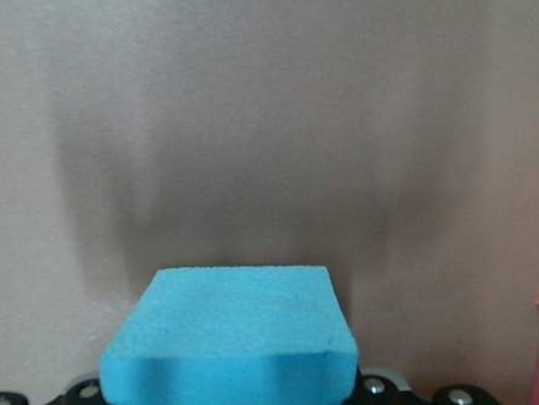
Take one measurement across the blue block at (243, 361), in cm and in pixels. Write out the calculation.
True size ≈ 5.5 cm
Endpoints: (101, 361), (357, 361)
Size in the image = 357 - 101 = 256 px
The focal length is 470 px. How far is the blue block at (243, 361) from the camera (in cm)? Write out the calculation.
Distance = focal length * true size / size in the image = 470 * 5.5 / 256 = 10.1 cm
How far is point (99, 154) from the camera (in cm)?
15.3
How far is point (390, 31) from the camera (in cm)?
15.7
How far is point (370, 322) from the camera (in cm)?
17.3
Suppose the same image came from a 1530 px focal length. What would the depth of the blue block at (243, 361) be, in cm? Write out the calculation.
Distance = focal length * true size / size in the image = 1530 * 5.5 / 256 = 32.9 cm
